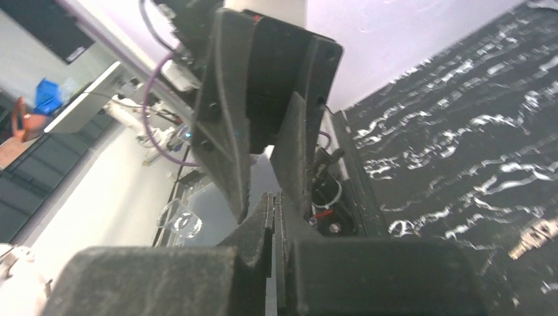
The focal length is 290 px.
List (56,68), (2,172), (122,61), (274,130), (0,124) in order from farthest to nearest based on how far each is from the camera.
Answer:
(56,68) > (0,124) > (2,172) > (122,61) > (274,130)

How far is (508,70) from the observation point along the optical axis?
0.490 meters

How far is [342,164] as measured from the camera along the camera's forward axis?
0.605 metres

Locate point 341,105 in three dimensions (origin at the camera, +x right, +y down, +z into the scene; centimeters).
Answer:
(17.0, -15.0, 77.6)

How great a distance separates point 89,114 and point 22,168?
1.722m

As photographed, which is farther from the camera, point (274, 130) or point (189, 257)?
point (274, 130)

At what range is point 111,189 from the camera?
82.92 inches

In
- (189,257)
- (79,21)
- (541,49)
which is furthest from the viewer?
(79,21)

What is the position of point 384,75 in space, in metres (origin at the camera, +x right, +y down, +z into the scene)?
(0.262, -0.213, 0.709)

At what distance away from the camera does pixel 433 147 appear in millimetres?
487

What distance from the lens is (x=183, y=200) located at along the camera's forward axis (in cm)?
99.0

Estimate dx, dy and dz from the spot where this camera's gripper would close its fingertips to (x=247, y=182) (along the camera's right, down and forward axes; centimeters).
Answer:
(-1.6, -0.7, 1.3)

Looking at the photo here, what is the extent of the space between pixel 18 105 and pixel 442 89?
9.715ft

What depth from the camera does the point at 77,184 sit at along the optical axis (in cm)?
210.0

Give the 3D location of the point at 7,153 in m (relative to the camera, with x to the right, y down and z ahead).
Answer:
(-2.018, -0.053, 2.095)

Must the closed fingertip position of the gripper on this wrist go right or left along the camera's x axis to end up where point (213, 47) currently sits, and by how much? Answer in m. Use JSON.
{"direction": "left", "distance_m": 0.038}

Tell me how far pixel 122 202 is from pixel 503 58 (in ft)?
7.501

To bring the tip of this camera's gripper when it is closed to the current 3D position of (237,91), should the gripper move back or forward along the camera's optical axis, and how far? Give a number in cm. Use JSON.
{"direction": "forward", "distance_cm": 1.9}

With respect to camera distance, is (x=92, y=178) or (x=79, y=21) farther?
(x=92, y=178)

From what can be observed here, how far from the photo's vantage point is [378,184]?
0.510 meters

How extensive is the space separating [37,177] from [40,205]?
0.218 m

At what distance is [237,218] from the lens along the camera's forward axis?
16.1 cm

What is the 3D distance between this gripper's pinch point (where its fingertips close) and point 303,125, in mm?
58

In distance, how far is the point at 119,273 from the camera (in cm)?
3.2

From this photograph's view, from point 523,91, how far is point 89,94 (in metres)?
1.064

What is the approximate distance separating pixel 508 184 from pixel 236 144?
1.290 feet

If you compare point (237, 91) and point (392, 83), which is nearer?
point (237, 91)
